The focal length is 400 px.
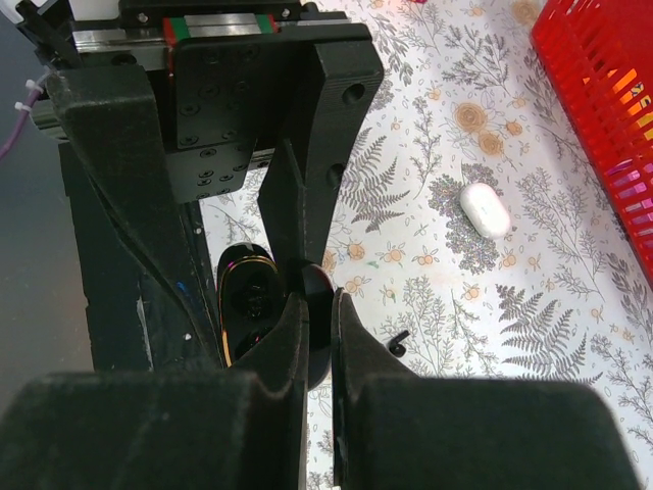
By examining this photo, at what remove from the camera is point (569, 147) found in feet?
1.59

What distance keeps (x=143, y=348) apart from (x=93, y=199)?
6.78 inches

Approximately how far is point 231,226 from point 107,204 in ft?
1.07

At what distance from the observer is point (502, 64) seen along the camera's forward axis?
504 millimetres

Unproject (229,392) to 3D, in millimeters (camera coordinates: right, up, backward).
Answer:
(-8, -12, -34)

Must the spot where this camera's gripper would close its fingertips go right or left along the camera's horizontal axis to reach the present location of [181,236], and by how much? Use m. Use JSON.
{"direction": "left", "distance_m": 0.046}

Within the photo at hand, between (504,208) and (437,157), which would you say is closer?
(504,208)

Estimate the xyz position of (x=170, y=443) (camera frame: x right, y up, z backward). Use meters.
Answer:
(-0.012, -0.015, -0.031)

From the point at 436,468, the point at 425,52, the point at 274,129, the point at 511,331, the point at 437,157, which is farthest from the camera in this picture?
the point at 425,52

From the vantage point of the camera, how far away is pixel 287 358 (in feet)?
0.28

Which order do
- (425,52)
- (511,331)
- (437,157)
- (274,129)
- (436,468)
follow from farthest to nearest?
(425,52) > (437,157) > (511,331) > (274,129) > (436,468)

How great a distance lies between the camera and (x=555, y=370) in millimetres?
425

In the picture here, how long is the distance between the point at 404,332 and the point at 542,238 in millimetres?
197

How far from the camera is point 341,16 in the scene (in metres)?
0.13

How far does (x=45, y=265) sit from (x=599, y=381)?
1.971 feet

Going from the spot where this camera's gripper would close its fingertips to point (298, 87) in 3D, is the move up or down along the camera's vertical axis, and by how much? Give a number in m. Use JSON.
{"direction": "up", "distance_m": 0.071}

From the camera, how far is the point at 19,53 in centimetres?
46.7

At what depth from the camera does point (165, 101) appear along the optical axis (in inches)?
4.71

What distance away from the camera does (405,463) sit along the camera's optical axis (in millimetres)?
30

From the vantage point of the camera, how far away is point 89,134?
94mm

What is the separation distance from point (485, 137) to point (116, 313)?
459mm

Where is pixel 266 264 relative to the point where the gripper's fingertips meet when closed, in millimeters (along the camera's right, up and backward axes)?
(-21, 13, 0)

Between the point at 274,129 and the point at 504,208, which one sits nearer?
the point at 274,129

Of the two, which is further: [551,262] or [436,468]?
[551,262]

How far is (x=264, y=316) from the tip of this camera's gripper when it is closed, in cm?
2.4

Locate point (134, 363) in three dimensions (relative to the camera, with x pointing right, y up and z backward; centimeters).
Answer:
(-19.4, -11.5, -40.0)

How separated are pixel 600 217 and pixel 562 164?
7.6 centimetres
